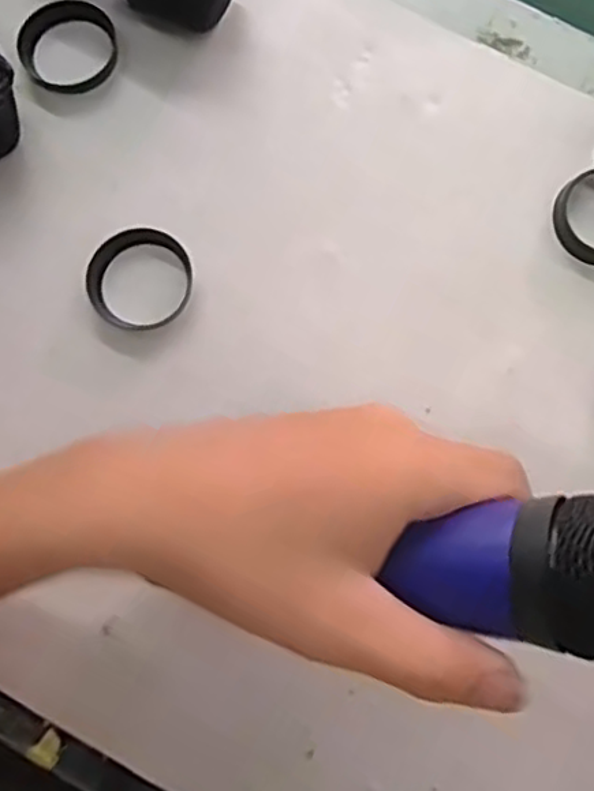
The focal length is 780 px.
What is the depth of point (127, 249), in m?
0.335
